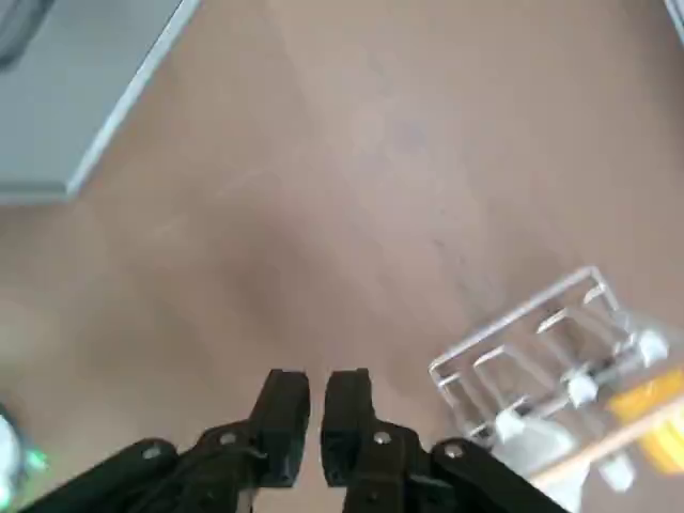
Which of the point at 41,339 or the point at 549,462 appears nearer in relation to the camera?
the point at 549,462

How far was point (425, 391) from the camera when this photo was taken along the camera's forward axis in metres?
0.518

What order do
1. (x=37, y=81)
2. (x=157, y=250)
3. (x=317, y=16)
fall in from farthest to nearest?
1. (x=157, y=250)
2. (x=317, y=16)
3. (x=37, y=81)

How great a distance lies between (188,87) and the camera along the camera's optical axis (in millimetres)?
462

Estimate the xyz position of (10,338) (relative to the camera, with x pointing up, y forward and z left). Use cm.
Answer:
(-9.8, 51.9, 42.5)

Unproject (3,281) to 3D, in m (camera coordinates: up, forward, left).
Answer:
(-0.026, 0.507, 0.422)

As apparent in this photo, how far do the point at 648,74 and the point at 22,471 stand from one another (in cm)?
91.2

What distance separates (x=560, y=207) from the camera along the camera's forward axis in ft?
1.562

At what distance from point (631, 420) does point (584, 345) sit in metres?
0.166

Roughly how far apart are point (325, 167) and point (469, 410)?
34.9cm

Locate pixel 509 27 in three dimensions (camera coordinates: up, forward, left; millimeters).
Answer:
(254, 445, -178)

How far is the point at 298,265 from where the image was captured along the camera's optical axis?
494 millimetres

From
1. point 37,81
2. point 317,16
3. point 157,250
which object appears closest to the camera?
point 37,81

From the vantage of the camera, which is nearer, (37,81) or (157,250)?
(37,81)

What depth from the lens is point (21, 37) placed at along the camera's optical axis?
1.013 feet

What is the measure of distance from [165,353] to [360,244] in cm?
28.1

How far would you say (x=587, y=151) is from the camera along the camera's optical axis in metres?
0.465

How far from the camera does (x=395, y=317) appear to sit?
50.2 cm

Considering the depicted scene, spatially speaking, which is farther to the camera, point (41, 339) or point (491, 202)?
point (41, 339)

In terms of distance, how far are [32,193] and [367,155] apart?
35.6cm

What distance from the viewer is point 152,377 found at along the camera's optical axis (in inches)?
20.59

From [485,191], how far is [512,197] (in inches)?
1.25

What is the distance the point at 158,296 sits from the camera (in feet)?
1.655
